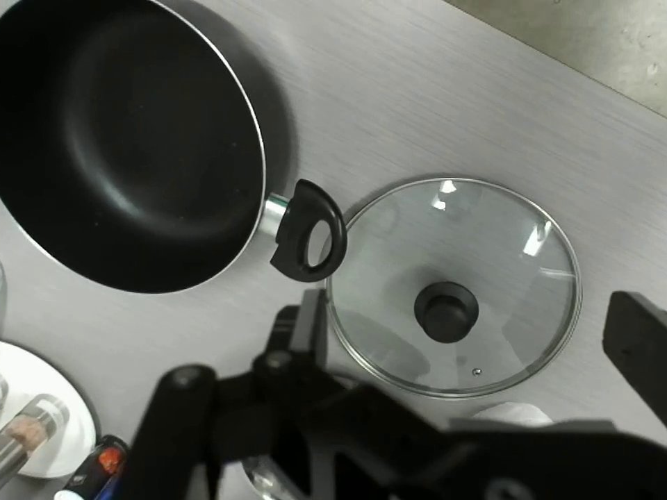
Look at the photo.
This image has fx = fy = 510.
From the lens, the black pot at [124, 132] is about 51 centimetres away.
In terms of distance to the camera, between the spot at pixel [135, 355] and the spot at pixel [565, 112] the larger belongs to the spot at pixel [135, 355].
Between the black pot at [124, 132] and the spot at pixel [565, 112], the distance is 41 centimetres.
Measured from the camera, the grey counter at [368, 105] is 45 centimetres away.
